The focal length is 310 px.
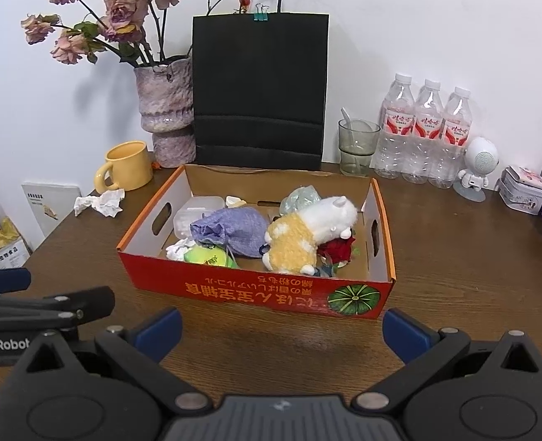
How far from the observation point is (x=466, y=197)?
0.574 meters

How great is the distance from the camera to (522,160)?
54.8 centimetres

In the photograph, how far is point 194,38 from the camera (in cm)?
48.6

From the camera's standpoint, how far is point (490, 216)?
522 millimetres

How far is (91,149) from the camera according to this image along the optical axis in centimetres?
83.5

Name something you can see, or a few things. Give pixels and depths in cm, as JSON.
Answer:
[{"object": "red fabric rose", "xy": [338, 249], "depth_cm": 39.3}]

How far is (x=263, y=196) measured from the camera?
1.753 ft

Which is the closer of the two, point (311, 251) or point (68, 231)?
point (311, 251)

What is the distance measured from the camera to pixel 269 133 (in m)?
0.567

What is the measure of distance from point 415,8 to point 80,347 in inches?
26.55

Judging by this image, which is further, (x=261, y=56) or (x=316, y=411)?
(x=261, y=56)

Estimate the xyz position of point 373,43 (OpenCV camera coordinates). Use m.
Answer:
(0.198, -0.355, 0.516)

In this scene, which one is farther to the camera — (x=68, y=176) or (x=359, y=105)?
(x=68, y=176)

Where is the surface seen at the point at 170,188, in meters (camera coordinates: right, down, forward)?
(-0.162, -0.052, 0.478)

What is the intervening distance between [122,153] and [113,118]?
22.9 cm

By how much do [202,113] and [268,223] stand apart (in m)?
0.266

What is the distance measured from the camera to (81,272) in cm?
41.4

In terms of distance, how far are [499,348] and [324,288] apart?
25.8 cm
